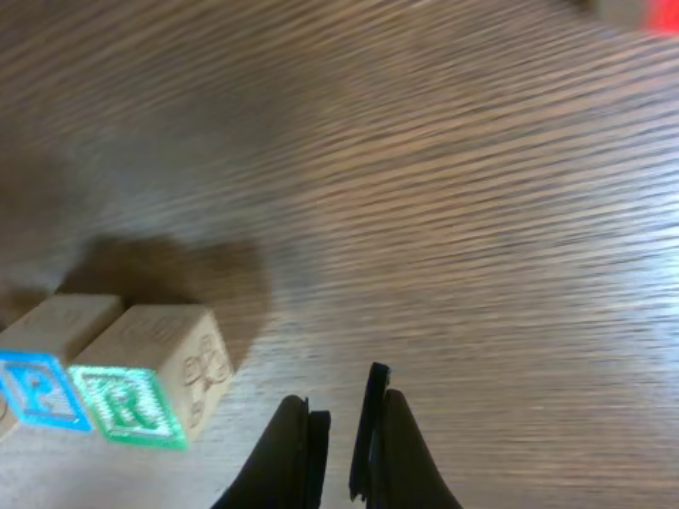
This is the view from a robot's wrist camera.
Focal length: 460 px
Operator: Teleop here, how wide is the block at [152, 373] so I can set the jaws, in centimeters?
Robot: 4.5 centimeters
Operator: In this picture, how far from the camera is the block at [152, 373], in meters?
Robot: 0.117 meters
